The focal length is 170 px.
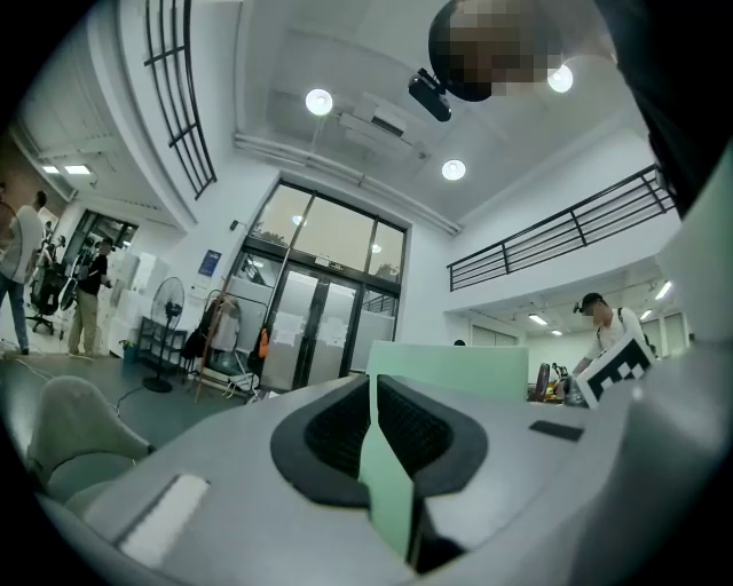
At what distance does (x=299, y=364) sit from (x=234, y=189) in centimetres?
353.8

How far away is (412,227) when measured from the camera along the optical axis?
4032 mm

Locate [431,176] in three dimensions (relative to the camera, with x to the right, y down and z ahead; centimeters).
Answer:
(152.2, -282.7, 363.9)

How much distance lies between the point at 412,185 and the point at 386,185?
1098mm

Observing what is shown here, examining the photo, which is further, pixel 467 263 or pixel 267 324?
pixel 467 263

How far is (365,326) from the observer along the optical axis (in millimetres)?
3336

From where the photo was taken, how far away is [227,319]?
203.4 centimetres

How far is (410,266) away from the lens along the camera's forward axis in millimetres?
3716

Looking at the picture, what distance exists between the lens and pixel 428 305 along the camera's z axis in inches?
145.07

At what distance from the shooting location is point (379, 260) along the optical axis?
3827 mm

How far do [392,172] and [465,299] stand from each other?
3480mm

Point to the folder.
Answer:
(458, 370)

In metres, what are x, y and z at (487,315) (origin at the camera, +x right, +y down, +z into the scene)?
(3.322, 0.651, 4.289)

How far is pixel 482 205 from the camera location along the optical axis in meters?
3.56

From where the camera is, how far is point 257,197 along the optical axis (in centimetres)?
273.8

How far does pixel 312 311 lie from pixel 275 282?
843 mm

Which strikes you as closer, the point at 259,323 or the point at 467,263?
the point at 259,323

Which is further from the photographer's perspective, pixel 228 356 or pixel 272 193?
pixel 272 193
